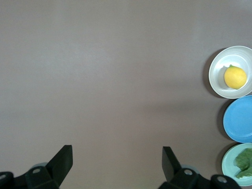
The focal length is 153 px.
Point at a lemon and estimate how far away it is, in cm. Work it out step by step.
Pixel: (235, 77)
Endpoints: (232, 88), (238, 67)
Size in the image = sqrt((238 - 232)^2 + (88 - 67)^2) = 22 px
Actual size ≈ 7.7 cm
Depth = focal length * actual size / size in the image = 153 * 7.7 / 22 = 53.6 cm
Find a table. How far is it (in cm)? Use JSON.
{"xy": [117, 158], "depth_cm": 65.7}
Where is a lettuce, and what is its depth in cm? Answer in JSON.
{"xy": [245, 161], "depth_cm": 64.1}
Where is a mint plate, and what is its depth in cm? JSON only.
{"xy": [228, 165], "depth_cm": 64.8}
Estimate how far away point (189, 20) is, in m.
0.567
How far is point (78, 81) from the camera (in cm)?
60.7
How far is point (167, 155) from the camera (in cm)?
12.9
